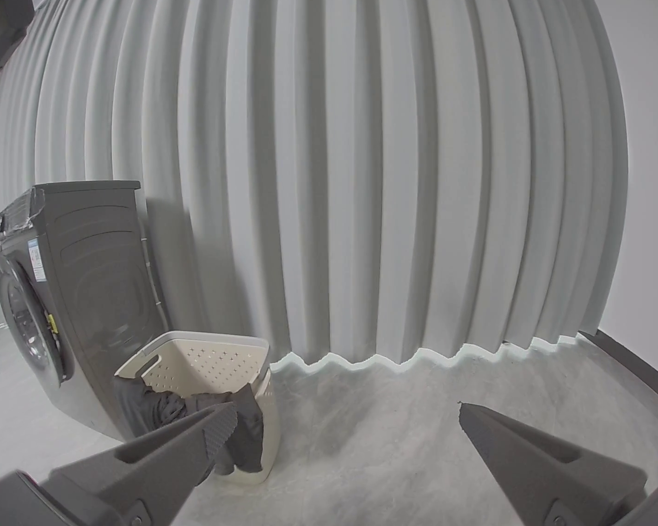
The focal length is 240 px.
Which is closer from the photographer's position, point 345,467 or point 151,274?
point 345,467

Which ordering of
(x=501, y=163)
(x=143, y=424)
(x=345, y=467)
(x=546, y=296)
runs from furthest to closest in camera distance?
(x=546, y=296) → (x=501, y=163) → (x=345, y=467) → (x=143, y=424)

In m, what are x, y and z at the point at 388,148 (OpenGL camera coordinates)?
(0.207, 0.412, -0.808)

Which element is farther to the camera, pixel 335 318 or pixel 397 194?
pixel 335 318

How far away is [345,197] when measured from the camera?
83.4cm

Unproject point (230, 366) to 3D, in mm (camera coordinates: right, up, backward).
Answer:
(-297, -301, -649)

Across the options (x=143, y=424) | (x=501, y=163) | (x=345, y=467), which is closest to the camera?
(x=143, y=424)

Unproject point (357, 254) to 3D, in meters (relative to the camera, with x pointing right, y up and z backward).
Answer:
(0.100, 0.029, -0.857)

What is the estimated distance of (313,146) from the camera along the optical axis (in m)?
0.801

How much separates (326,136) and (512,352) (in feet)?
4.223

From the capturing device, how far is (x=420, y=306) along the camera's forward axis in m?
0.926

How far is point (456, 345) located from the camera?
0.935m

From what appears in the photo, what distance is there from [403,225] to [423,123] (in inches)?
14.47

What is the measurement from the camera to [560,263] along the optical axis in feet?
2.719

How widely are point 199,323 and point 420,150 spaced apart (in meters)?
1.153

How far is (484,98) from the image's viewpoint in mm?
691

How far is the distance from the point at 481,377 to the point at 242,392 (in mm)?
933

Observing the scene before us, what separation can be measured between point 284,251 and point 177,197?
51.3 cm

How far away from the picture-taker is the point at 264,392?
1.652ft

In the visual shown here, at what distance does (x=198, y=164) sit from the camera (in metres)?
0.816

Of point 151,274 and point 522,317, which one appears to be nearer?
point 151,274

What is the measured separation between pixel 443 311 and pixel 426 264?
0.731 feet

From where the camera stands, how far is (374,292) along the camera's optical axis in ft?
3.055
